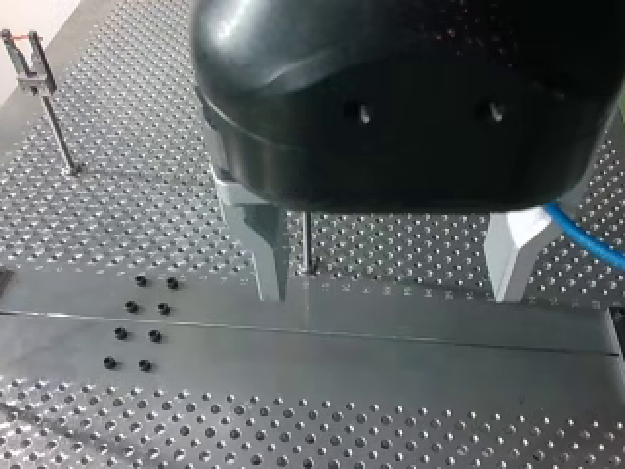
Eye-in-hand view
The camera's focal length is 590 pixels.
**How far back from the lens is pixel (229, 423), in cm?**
That's 48.1 cm.

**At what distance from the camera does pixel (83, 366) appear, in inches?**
Close to 20.5 in.

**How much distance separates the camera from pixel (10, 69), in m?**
The camera is 1.789 m from pixel (10, 69).

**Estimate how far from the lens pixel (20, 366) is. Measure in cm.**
52.2 cm, roughly.

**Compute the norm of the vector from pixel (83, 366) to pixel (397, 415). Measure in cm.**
Just about 27.2 cm.

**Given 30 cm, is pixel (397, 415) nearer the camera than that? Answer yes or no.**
no

